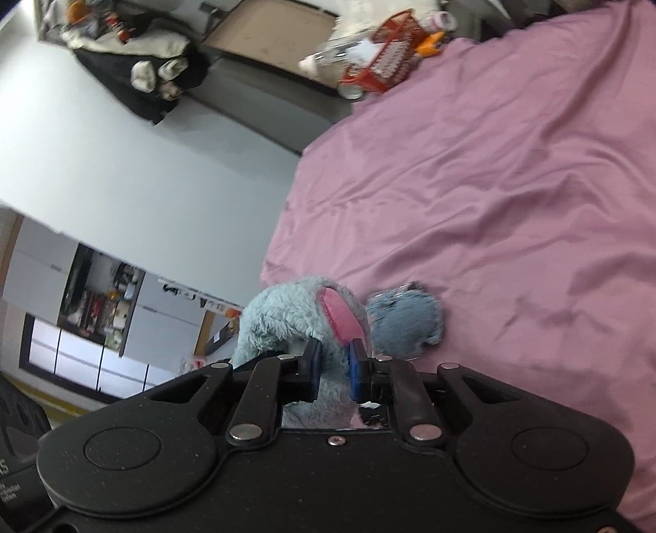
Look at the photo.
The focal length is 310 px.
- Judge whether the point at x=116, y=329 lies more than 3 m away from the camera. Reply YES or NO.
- NO
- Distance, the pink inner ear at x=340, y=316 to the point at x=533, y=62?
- Roughly 0.35 m.
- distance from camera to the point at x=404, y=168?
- I'd estimate 0.37 m.
